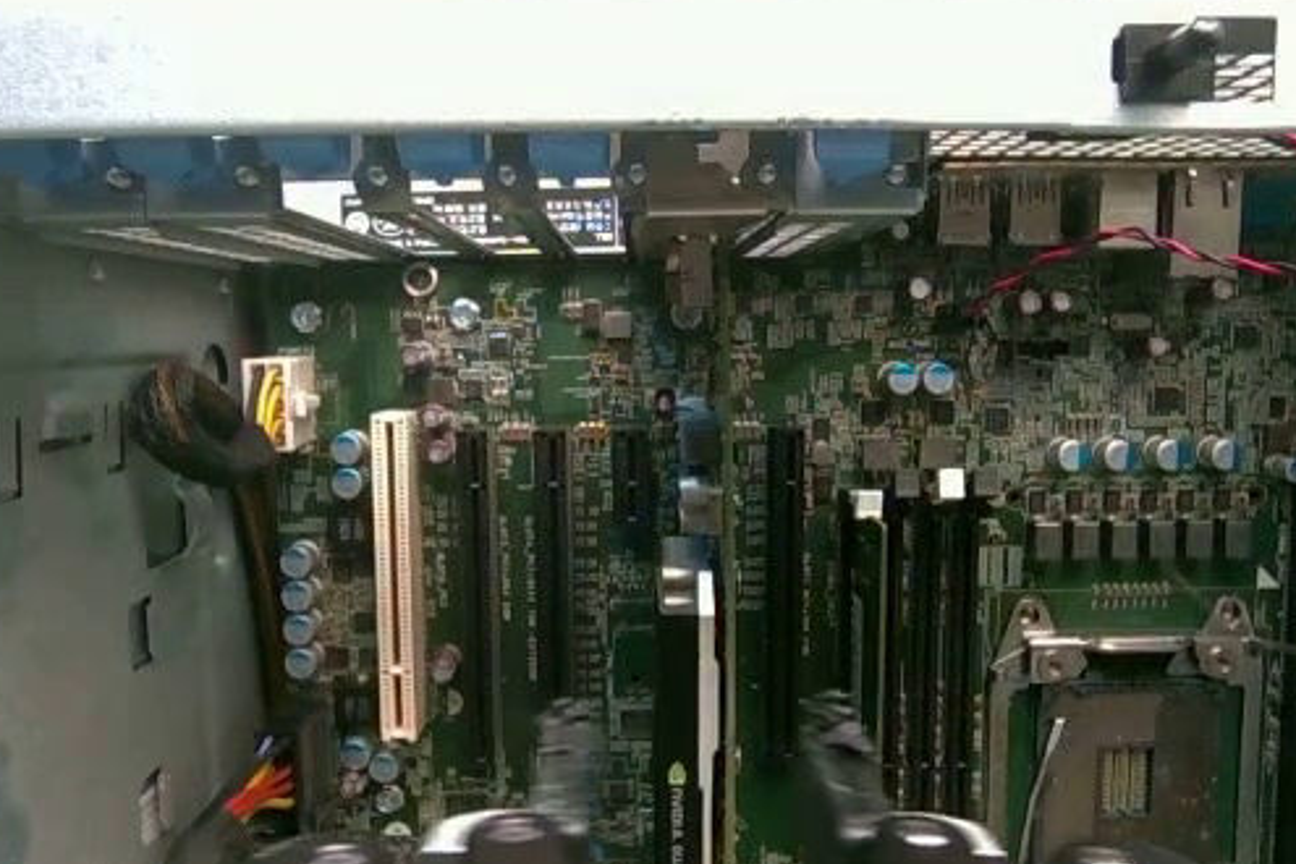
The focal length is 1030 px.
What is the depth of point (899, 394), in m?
0.267
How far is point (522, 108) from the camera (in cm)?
12.2
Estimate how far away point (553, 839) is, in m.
0.105
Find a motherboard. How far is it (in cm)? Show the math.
Pixel: (899, 480)
Edge pixels: (291, 685), (1290, 552)
Apparent size = sqrt((1290 - 291)**2 + (685 - 552)**2) = 1008 px
Real size ~ 27.5 cm
Depth = focal length * real size / apparent size = 1030 * 27.5 / 1008 = 28.1 cm
